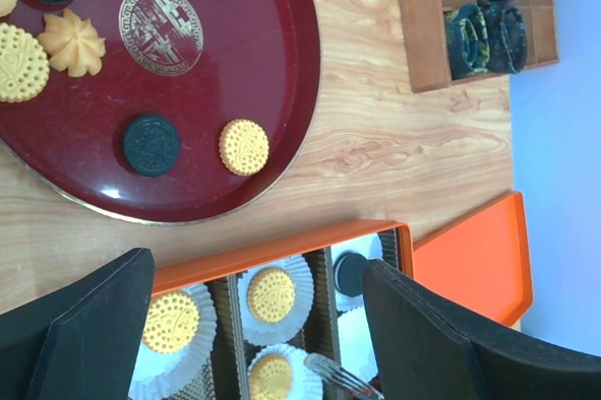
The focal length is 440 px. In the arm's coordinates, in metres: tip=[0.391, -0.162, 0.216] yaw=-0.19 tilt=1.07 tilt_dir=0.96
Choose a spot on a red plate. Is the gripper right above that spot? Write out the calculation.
Red plate: at (235, 71)
Spot straight below the gripper: (87, 241)
Error right in the image ≈ 0.117 m
Error up in the image ≈ 0.148 m
Image right, in the arm's axes = (cos(yaw), sin(yaw)) = (cos(-0.19), sin(-0.19)) = (0.982, -0.189)
Image up, in the arm's axes = (-sin(yaw), cos(yaw)) = (0.189, 0.982)
Move = error right * image right + error up * image up = 0.117 * (0.982, -0.189) + 0.148 * (0.189, 0.982) = (0.143, 0.123) m
New position = tip + move = (0.391, -0.162) + (0.143, 0.123) = (0.534, -0.039) m
Length of the move = sqrt(0.143^2 + 0.123^2) = 0.189 m
Lined up (within 0.02 m)? 0.189 >= 0.02, so no
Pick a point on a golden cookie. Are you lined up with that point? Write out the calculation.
Golden cookie: at (5, 61)
Spot straight below the gripper: (87, 241)
Error right in the image ≈ -0.059 m
Error up in the image ≈ 0.111 m
Image right, in the arm's axes = (cos(yaw), sin(yaw)) = (cos(-0.19), sin(-0.19)) = (0.982, -0.189)
Image up, in the arm's axes = (-sin(yaw), cos(yaw)) = (0.189, 0.982)
Move = error right * image right + error up * image up = -0.059 * (0.982, -0.189) + 0.111 * (0.189, 0.982) = (-0.037, 0.120) m
New position = tip + move = (0.391, -0.162) + (-0.037, 0.120) = (0.354, -0.042) m
Length of the move = sqrt((-0.037)^2 + 0.120^2) = 0.126 m
Lined up (within 0.02 m)? 0.126 >= 0.02, so no
